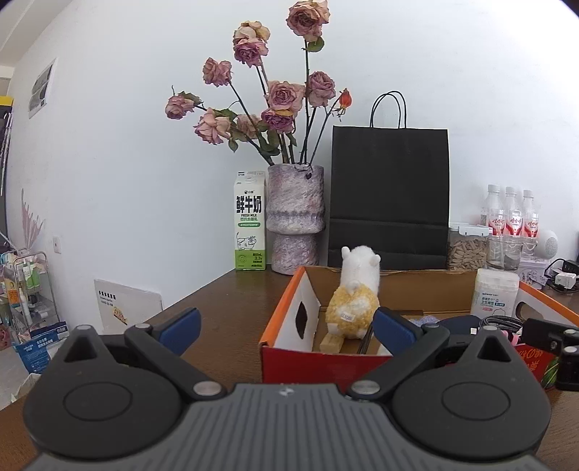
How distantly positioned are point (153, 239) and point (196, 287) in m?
0.218

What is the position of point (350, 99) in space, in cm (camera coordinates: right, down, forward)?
(11.0, -24.8, 41.5)

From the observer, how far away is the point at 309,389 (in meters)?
0.059

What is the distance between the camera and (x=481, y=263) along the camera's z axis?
473 millimetres

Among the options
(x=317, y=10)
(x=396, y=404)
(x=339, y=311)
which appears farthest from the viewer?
(x=317, y=10)

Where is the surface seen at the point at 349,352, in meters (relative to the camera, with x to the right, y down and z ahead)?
(0.071, 0.125, 0.284)

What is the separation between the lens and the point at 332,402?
0.054 m

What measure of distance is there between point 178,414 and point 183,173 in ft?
2.616

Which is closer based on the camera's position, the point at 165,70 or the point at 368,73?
the point at 368,73

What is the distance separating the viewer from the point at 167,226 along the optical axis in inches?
31.26

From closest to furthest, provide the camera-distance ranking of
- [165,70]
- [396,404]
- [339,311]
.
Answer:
[396,404], [339,311], [165,70]

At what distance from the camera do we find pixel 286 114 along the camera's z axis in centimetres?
45.1

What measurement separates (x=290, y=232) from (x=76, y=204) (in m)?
1.026

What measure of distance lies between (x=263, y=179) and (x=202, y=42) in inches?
21.59

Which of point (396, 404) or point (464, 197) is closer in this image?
point (396, 404)

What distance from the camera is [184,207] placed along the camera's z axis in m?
0.765

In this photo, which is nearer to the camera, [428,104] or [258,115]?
[428,104]

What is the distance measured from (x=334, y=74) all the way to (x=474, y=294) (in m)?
0.597

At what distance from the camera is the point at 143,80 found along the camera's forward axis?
74.3cm

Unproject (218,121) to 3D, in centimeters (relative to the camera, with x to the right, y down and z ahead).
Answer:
(-13.2, -23.2, 47.1)

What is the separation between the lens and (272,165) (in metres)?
0.568

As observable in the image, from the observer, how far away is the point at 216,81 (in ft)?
1.596

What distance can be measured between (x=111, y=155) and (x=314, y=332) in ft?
3.171
